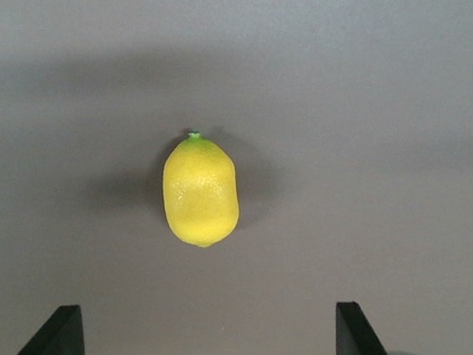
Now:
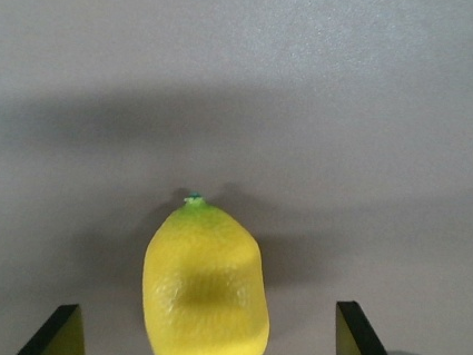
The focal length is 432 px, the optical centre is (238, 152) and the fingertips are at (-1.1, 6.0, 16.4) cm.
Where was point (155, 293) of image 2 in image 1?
[171, 187]
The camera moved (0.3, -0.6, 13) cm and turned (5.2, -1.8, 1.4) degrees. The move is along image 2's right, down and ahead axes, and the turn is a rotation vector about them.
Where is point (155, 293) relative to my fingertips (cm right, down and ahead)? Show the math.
Match in image 1: (171, 187)
Lens distortion: small
Corrected for the turn = (171, 187) rotated by (-5.2, 1.8, -1.4) degrees = (186, 228)
Shift in y = 228 − 293 = -65 px
Pixels from centre = 228 − 152 = 76 px
Depth = (focal length × move down − pixels from centre × move ahead) / shift = (432 × (-0.6) − 76 × 13) / (-65) = (-259.2 − 988) / (-65) = -1247.2 / (-65) = 19.2 cm
Right of the camera = (x − centre x) × depth / focal length = (155 − 238) × 19.2 / 432 = -3.7 cm
Down from the camera = (y − centre y) × depth / focal length = (293 − 152) × 19.2 / 432 = 6.3 cm
From the fingertips = (right, down, depth) − fingertips = (-3.7, 6.3, 19.2) − (-1.1, 6.0, 16.4) = (-2.6, 0.3, 2.8) cm
Would closing now pinch that exact spot? no
